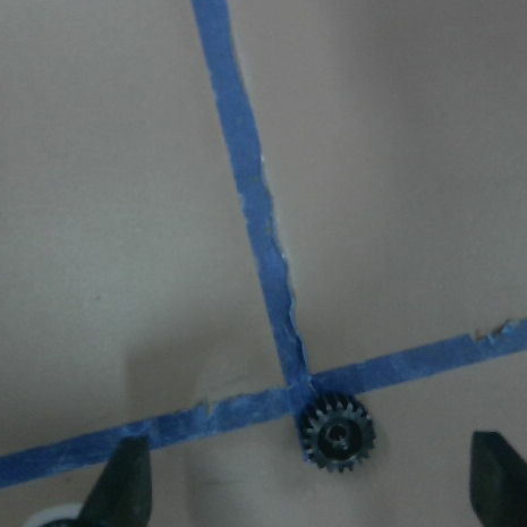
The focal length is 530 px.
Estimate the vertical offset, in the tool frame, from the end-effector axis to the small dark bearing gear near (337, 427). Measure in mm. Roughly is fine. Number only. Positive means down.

-5

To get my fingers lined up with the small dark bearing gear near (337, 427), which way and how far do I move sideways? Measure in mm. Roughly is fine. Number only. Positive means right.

9

